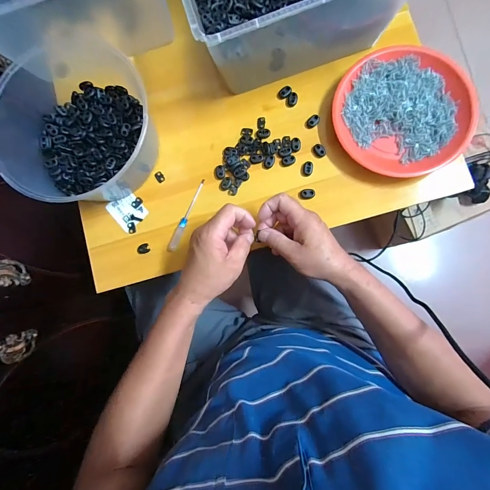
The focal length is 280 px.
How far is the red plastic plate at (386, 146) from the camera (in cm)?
42.5
